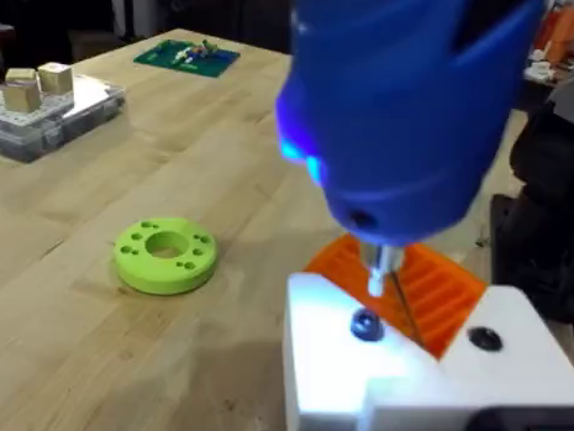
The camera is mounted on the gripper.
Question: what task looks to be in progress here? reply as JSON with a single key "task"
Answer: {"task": "lining up a driver tip with a dark screw on a white part"}

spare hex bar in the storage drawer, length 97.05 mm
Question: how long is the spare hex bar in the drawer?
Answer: The spare hex bar is 97.05 mm long.

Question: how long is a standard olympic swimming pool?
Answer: 50 metres

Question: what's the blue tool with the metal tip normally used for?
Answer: It looks like a powered screwdriver, which is normally used for driving screws in or out.

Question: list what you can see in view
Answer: There's a blue driver tool, a white part with dark screws, an orange ridged piece, a lime green ring with holes, a clear plastic case with wooden blocks on it, and a green board with small colourful pieces, all around a wooden table.

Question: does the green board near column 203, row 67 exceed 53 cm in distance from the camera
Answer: yes

